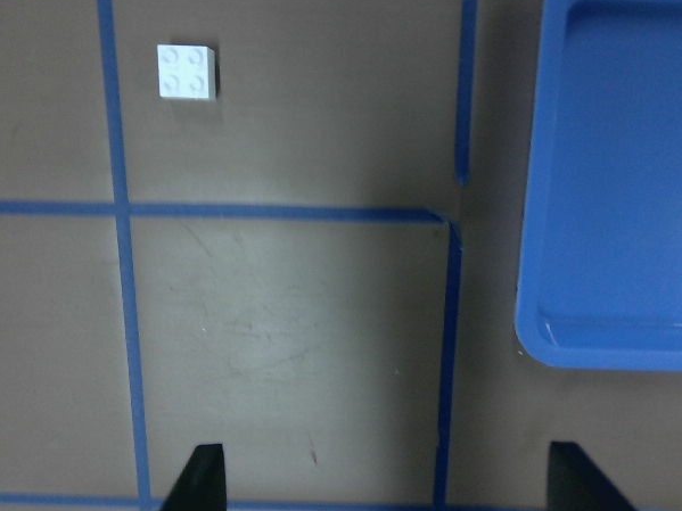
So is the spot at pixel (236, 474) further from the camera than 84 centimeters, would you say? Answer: No.
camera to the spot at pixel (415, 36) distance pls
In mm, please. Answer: 353 millimeters.
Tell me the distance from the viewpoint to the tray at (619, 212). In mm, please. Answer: 375 millimeters.
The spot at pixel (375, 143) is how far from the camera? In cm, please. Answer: 36.9 centimeters.
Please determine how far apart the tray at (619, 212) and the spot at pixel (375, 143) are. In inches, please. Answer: 7.2 inches.
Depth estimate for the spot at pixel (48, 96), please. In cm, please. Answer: 36.6 centimeters.
